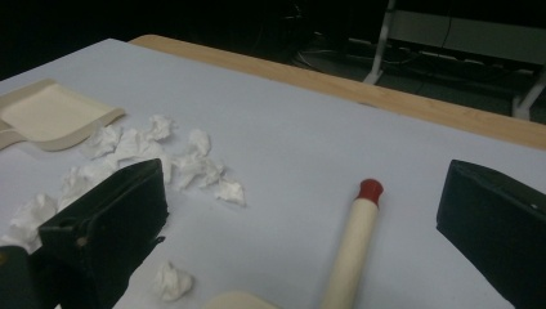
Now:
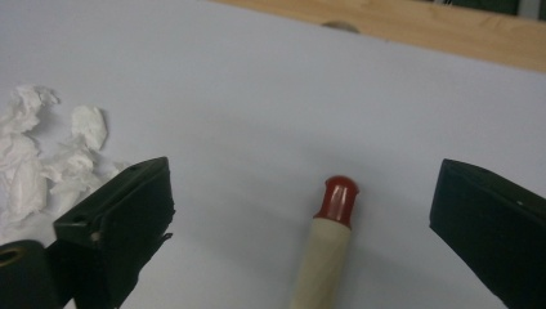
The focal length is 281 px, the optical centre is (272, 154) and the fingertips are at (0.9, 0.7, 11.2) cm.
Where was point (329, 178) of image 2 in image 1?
[363, 180]
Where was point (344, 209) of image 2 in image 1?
[374, 194]
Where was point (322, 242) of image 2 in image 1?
[360, 211]
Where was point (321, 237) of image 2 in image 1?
[358, 209]
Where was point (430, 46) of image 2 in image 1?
[429, 122]
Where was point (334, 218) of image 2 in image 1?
[367, 197]
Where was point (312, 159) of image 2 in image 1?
[349, 172]
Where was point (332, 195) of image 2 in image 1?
[366, 186]
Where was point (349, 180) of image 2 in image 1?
[377, 182]
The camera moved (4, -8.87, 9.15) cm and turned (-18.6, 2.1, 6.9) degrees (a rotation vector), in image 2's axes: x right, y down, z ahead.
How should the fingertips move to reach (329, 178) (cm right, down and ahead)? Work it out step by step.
Match in image 1: (363, 180)
Lens distortion: small
Without the rotation = (363, 180) rotated by (18.6, -2.1, -6.9) degrees = (351, 77)
Disparity in y = 77 − 178 = -101 px
Pixels from centre = 77 − 154 = -77 px
Depth = (focal length × move down − pixels from centre × move ahead) / disparity = (281 × (-8.87) − (-77) × 9.15) / (-101) = (-2492.47 − (-704.55)) / (-101) = -1787.92 / (-101) = 17.7 cm
Right of the camera = (x − centre x) × depth / focal length = (329 − 272) × 17.7 / 281 = 3.6 cm
Down from the camera = (y − centre y) × depth / focal length = (178 − 154) × 17.7 / 281 = 1.5 cm
From the fingertips = (right, down, depth) − fingertips = (3.6, 1.5, 17.7) − (0.9, 0.7, 11.2) = (2.7, 0.8, 6.5) cm
Between the fingers? no
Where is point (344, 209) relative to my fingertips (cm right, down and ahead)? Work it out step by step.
Match in image 1: (374, 194)
Lens distortion: small
Without the rotation = (374, 194) rotated by (18.6, -2.1, -6.9) degrees = (362, 90)
Disparity in y = 90 − 209 = -119 px
Pixels from centre = 90 − 154 = -64 px
Depth = (focal length × move down − pixels from centre × move ahead) / disparity = (281 × (-8.87) − (-64) × 9.15) / (-119) = (-2492.47 − (-585.6)) / (-119) = -1906.87 / (-119) = 16.0 cm
Right of the camera = (x − centre x) × depth / focal length = (344 − 272) × 16.0 / 281 = 4.1 cm
Down from the camera = (y − centre y) × depth / focal length = (209 − 154) × 16.0 / 281 = 3.1 cm
From the fingertips = (right, down, depth) − fingertips = (4.1, 3.1, 16.0) − (0.9, 0.7, 11.2) = (3.2, 2.4, 4.8) cm
Between the fingers? no
